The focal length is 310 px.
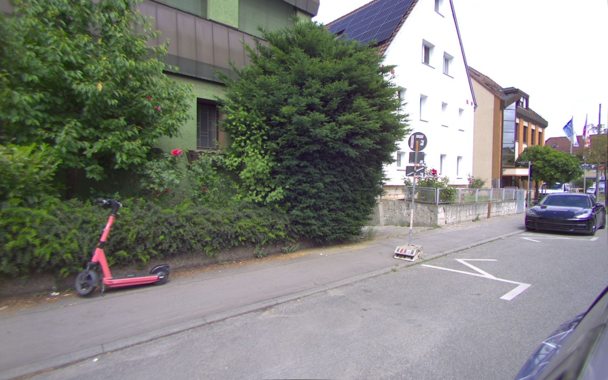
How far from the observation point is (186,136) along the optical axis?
7.98 meters

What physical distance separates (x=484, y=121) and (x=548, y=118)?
12.2 m

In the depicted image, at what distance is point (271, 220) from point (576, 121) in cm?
4792

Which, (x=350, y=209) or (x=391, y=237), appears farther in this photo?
(x=391, y=237)

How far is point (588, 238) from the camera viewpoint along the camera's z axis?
9475 millimetres

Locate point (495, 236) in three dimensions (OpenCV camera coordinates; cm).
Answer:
(604, 148, 971)

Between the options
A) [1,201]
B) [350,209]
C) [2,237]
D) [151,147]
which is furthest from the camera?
[350,209]

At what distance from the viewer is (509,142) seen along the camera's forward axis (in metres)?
25.1

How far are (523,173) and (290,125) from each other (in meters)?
23.7

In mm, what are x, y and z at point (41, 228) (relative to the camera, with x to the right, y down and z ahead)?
(-3284, 515, 3999)

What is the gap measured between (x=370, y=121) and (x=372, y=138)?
588mm

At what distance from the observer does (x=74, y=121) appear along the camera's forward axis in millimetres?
4928

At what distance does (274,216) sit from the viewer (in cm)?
647

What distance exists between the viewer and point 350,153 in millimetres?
6525

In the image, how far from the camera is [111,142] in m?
5.00

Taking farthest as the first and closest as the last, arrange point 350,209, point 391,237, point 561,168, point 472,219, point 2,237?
1. point 561,168
2. point 472,219
3. point 391,237
4. point 350,209
5. point 2,237

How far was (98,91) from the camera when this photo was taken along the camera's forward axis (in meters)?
4.73

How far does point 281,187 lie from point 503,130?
76.2 ft

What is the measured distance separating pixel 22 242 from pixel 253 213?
10.9ft

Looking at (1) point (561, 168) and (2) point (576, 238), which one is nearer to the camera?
(2) point (576, 238)

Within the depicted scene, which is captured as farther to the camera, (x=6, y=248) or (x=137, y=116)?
(x=137, y=116)

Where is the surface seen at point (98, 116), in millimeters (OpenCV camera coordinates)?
(-3606, -1204, 5620)

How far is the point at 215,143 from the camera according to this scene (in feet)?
29.6
